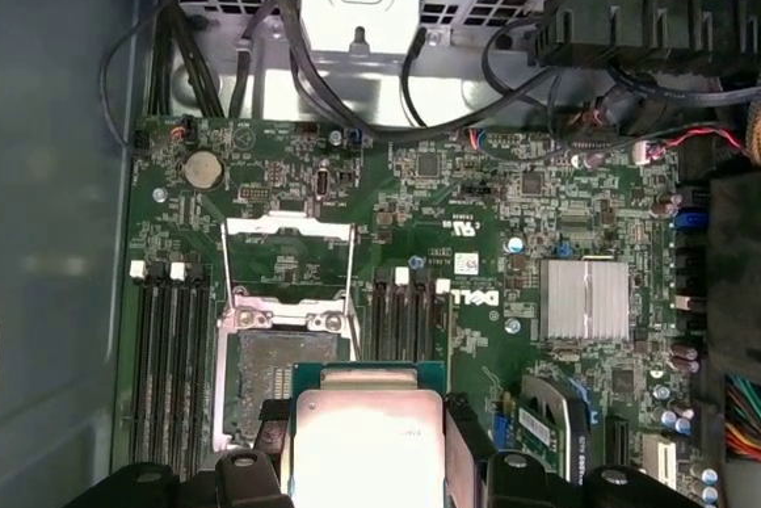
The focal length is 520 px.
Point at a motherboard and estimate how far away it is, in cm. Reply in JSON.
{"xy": [290, 244], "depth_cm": 28.2}
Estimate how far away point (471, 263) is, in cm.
28.4
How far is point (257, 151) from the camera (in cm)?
28.7
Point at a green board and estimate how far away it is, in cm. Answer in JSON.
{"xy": [433, 205], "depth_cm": 28.7}
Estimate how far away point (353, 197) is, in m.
0.286
